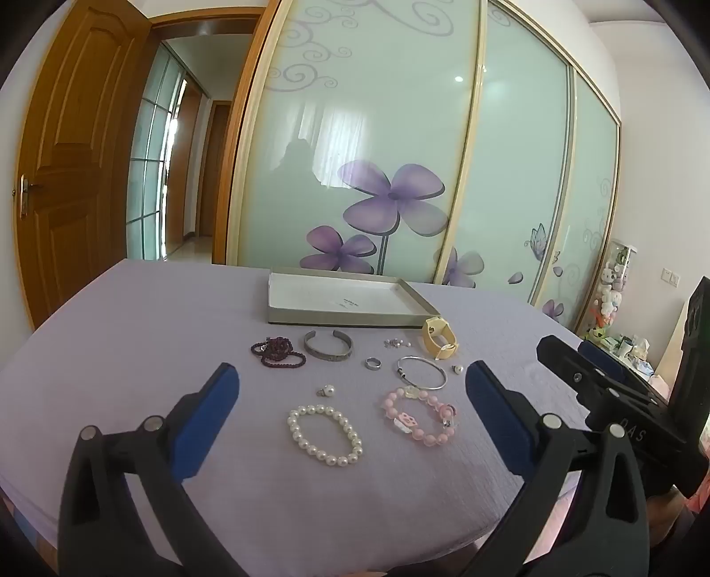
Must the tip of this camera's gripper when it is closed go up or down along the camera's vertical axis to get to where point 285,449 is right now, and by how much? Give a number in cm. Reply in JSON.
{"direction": "down", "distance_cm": 10.3}

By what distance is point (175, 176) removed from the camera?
8.908ft

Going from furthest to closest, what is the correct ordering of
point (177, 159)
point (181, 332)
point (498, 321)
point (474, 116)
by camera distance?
point (177, 159), point (474, 116), point (498, 321), point (181, 332)

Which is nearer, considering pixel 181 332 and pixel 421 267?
pixel 181 332

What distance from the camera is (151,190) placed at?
1.864m

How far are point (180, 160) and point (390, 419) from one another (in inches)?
147.90

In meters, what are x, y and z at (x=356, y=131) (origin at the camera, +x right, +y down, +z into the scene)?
(0.008, -0.541, 0.821)

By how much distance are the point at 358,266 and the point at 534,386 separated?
0.773 meters

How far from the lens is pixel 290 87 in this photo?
2.302 ft

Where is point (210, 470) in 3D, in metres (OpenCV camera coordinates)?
(-0.114, 0.143, 0.158)

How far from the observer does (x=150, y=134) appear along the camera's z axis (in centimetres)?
151.9

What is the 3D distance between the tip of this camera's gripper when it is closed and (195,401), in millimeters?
77

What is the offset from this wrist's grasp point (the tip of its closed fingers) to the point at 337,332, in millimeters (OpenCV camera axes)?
(-23, 27, 262)

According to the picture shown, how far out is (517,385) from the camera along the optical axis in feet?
1.125

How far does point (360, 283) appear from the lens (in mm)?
602

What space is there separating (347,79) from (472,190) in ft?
2.241

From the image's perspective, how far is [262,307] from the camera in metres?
0.429

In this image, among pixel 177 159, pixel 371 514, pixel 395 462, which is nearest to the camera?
pixel 371 514

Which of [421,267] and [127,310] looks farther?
[421,267]

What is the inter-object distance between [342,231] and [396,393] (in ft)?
2.447

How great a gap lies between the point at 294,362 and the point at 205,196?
385.8cm

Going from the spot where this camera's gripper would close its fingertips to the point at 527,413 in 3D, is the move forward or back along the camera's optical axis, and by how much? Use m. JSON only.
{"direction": "back", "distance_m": 0.061}

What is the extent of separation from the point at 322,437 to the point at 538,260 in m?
1.610

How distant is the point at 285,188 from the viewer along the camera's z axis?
843mm

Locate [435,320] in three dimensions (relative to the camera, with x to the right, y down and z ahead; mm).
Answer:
(132, 50, 428)

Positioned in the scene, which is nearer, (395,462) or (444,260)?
(395,462)

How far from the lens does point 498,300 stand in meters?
0.714
